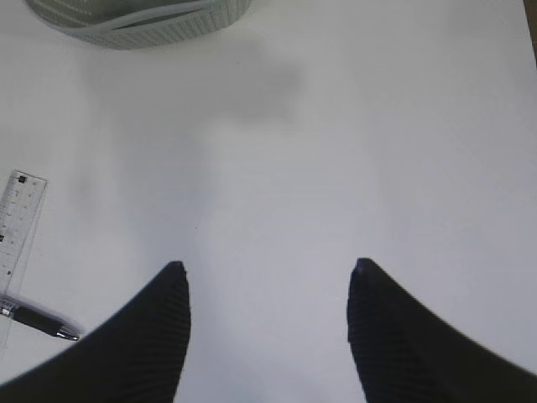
> A stop to keep the ruler seen at (21, 199) from being dragged toward the gripper should go on which side of the ruler seen at (21, 199), left or right, in the camera's view?
A. left B. right
B
> Using screen coordinates where y increases downward, is the dy needed to move a cursor from the ruler seen at (21, 199) to the pen seen at (27, 315) positive or negative?
A. negative B. positive
B
> Would you need to subtract from the ruler seen at (21, 199)'s x-coordinate to reach the centre's x?
A. no B. yes
A
